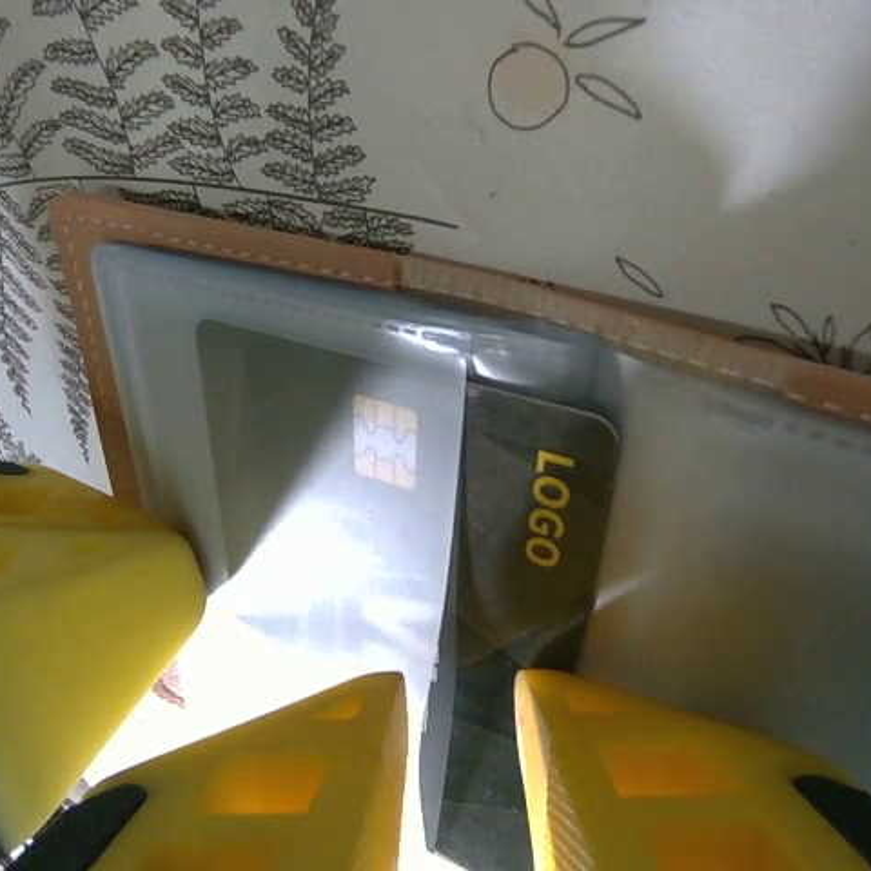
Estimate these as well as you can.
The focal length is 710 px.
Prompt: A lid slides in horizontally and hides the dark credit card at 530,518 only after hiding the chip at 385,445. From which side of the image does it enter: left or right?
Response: left

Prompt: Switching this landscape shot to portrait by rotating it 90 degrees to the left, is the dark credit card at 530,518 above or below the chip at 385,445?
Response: above

